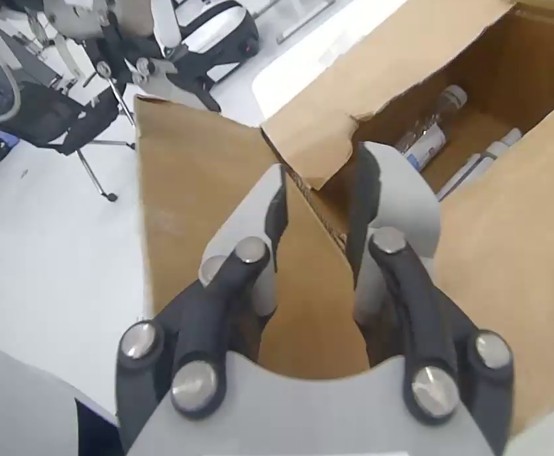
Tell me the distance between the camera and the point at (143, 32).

7.7 inches

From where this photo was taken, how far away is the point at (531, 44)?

8.5 inches

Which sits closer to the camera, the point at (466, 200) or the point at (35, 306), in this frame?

the point at (466, 200)

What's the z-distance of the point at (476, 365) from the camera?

2.6 inches

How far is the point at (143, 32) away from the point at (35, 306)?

92.9 inches

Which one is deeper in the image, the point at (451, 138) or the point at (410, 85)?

the point at (451, 138)

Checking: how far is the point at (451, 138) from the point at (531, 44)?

5.8 inches

